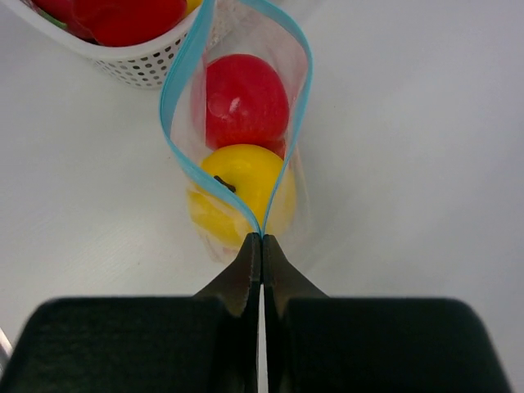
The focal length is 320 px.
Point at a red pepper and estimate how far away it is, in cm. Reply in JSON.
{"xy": [117, 22], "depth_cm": 26.1}
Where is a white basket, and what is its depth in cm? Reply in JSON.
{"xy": [141, 65], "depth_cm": 29.6}
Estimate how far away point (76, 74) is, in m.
0.36
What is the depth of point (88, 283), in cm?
29.8
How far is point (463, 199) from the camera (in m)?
0.33
